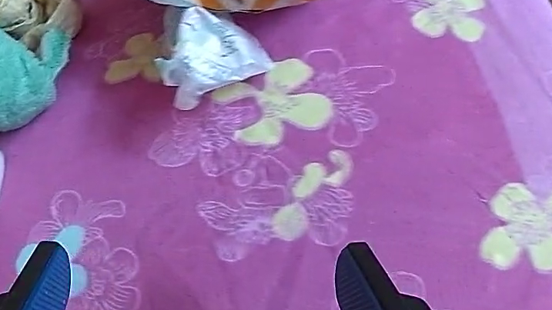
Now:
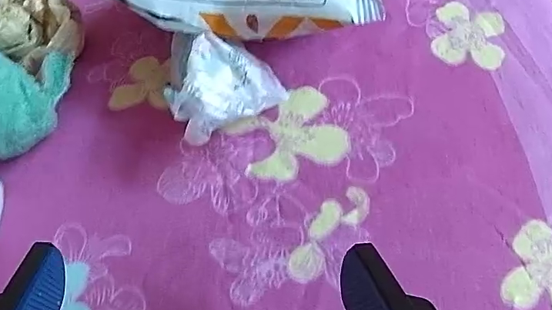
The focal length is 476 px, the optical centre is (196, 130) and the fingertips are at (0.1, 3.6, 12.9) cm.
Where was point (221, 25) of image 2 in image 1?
out of view
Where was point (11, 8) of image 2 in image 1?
out of view
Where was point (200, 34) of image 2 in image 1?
[190, 7]
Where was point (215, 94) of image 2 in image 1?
[203, 61]
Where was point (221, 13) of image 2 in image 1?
out of view
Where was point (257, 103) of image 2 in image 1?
[243, 70]
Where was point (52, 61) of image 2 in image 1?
[51, 38]
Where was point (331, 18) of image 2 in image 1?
out of view
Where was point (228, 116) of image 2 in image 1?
[215, 82]
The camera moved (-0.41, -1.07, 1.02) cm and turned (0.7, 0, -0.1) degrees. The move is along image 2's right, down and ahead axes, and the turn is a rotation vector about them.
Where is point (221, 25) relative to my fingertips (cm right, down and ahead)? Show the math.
Same point in image 1: out of view, so can't triangulate
Depth: about 17.7 cm
Right of the camera = (x - centre x) * depth / focal length = (221 - 196) * 17.7 / 476 = 0.9 cm
Down from the camera = (y - centre y) * depth / focal length = (25 - 130) * 17.7 / 476 = -3.9 cm
From the fingertips = (right, down, depth) - fingertips = (0.9, -3.9, 17.7) - (0.1, 3.6, 12.9) = (0.8, -7.5, 4.8) cm
Between the fingers? no
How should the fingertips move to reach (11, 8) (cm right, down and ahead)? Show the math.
Same point in image 1: out of view, so can't triangulate
Depth: about 20.9 cm
Right of the camera: about -8.8 cm
Down from the camera: about -5.8 cm
From the fingertips = (right, down, depth) - fingertips = (-8.8, -5.8, 20.9) - (0.1, 3.6, 12.9) = (-8.9, -9.4, 8.0) cm
Between the fingers? no
